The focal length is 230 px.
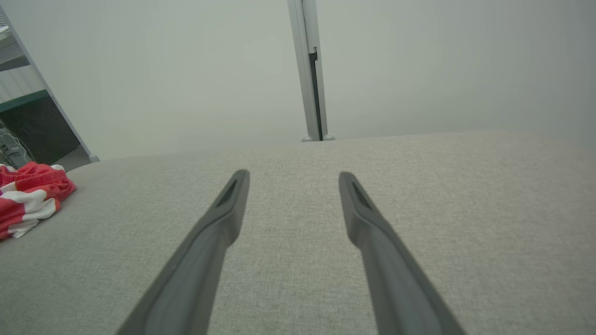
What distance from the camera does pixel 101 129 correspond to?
906mm

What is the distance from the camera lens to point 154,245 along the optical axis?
0.835 ft

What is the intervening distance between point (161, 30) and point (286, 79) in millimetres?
401

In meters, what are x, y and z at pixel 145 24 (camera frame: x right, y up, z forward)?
(-0.450, 0.418, 0.663)

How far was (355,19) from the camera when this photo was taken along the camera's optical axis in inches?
22.39

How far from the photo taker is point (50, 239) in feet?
0.98

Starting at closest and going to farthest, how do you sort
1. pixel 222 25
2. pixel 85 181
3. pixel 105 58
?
1. pixel 85 181
2. pixel 222 25
3. pixel 105 58

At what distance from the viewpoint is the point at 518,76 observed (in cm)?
55.4

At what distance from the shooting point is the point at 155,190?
1.183 ft

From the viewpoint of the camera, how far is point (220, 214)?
79 mm

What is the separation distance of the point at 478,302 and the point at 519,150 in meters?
0.27

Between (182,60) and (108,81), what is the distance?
0.33 meters

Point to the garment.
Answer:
[28,198]

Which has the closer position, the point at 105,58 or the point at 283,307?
the point at 283,307

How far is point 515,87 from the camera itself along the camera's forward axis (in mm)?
568

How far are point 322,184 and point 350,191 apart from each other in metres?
0.21

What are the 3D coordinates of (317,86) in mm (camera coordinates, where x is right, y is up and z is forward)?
(63, 232, 681)

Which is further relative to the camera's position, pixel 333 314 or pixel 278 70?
pixel 278 70
